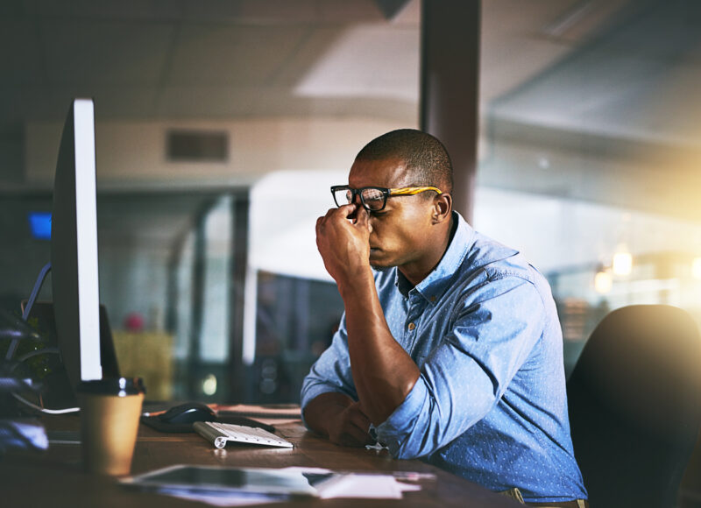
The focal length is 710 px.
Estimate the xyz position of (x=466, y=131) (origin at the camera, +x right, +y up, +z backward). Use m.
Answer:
(0.56, 0.59, -3.44)

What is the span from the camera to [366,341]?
1.20 metres

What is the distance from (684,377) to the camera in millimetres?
1377

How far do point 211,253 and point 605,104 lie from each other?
294cm

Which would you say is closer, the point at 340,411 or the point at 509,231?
the point at 340,411

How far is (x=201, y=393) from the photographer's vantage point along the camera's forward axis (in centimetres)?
530

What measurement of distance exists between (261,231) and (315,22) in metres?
1.65

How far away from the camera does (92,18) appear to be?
4.10m

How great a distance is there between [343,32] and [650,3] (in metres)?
1.74

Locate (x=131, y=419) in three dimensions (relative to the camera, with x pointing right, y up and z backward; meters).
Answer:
(-0.28, -0.21, -0.90)

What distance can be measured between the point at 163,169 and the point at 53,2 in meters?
1.53

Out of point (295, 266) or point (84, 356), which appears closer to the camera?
point (84, 356)

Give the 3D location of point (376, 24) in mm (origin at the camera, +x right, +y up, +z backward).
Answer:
(153, 1362, -4188)

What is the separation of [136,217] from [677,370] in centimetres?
459

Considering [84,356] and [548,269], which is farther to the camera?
[548,269]

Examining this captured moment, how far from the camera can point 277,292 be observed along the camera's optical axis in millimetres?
5184

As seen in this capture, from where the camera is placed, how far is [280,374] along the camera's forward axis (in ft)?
17.1

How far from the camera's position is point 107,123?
5.06 m

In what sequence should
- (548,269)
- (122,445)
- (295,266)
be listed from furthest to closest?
(295,266), (548,269), (122,445)

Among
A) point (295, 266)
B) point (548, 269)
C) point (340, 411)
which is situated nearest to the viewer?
point (340, 411)

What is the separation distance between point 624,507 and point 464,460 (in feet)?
1.12

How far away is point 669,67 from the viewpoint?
3.84 m

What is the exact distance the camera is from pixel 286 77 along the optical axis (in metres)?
4.89
